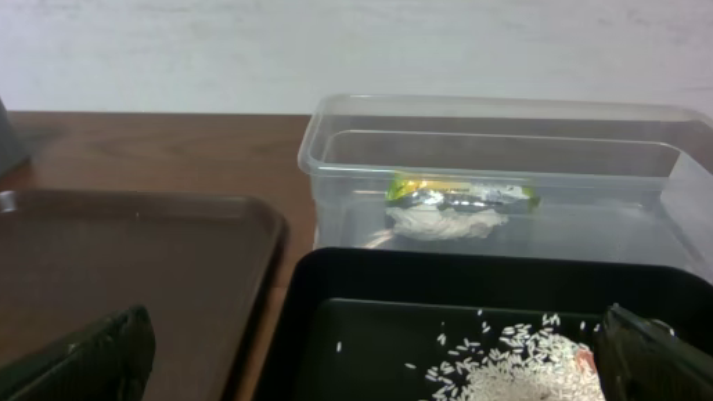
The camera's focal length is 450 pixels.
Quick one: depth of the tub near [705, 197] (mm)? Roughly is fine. 278
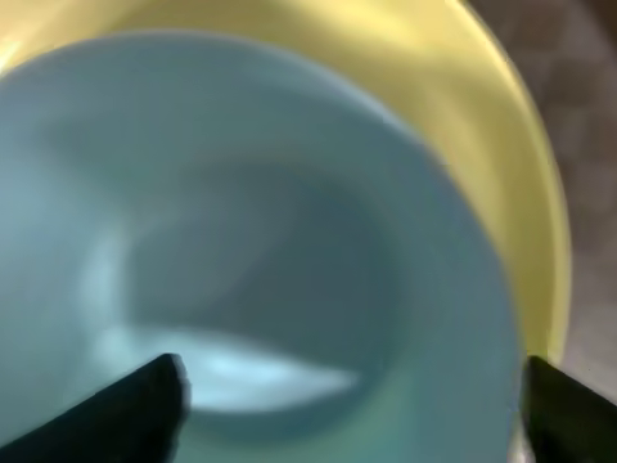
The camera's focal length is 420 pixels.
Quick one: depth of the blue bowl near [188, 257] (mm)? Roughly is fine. 121
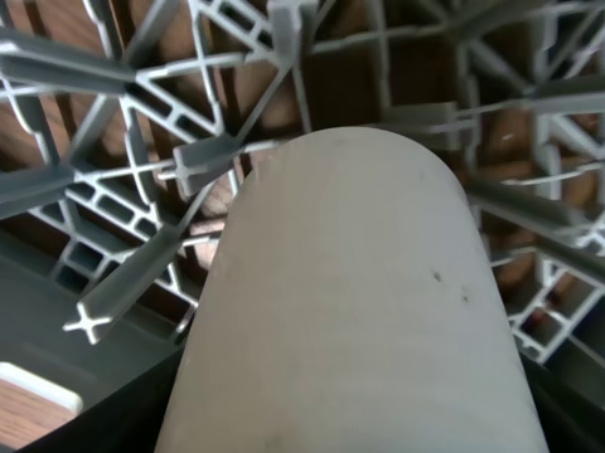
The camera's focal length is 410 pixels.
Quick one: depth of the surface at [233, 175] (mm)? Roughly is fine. 196
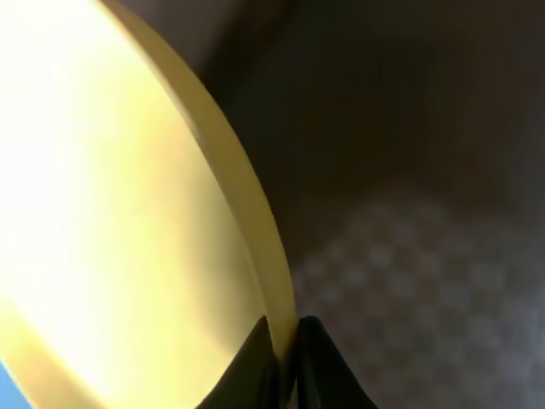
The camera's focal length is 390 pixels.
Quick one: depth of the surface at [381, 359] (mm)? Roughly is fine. 199
